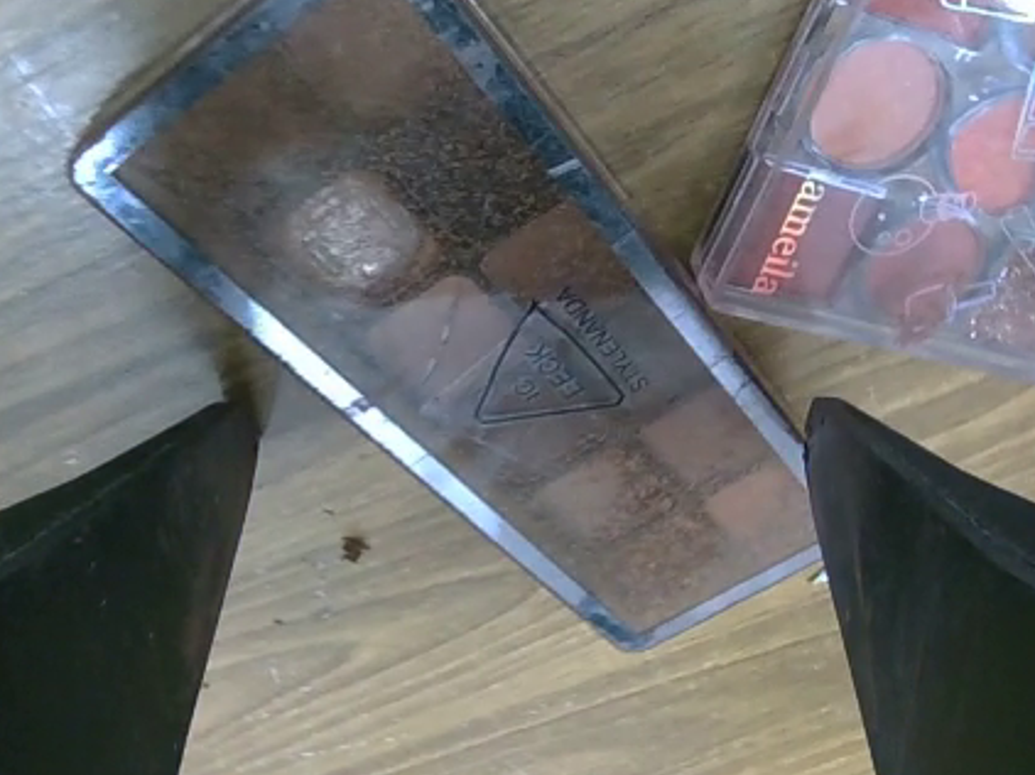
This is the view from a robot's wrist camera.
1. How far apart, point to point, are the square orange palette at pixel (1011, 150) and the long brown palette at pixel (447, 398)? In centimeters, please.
8.8
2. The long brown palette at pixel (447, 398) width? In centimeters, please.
5.2
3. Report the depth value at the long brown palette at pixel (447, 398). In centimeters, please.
14.4
